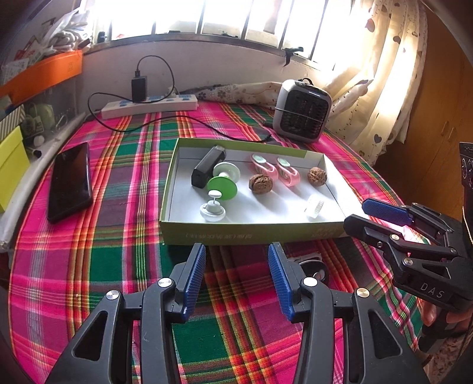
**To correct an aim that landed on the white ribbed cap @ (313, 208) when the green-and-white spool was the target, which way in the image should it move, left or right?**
Left

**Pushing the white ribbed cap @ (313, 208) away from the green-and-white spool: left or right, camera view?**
Right

